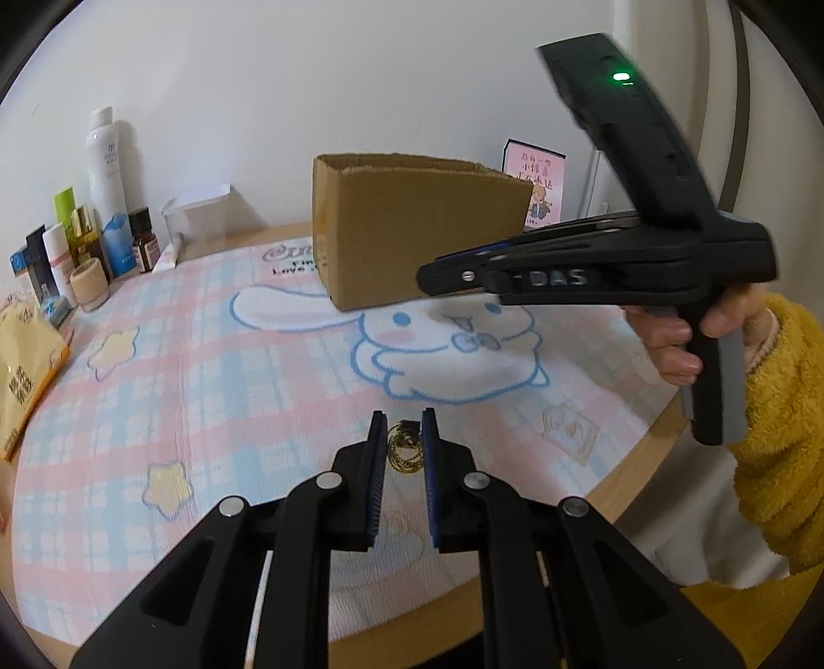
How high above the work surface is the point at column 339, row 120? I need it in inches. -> 6.0 inches
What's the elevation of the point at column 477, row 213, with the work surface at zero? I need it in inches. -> 3.3 inches
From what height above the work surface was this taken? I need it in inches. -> 5.9 inches
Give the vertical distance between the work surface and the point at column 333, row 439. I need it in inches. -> 0.0 inches
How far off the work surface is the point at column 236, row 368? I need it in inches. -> 0.0 inches
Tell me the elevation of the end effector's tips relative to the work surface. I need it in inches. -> 1.5 inches
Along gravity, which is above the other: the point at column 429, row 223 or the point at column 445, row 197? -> the point at column 445, row 197
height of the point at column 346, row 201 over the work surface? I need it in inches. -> 3.7 inches
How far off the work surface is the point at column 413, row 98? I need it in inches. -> 7.8 inches
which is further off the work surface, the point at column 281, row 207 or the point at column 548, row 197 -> the point at column 548, row 197
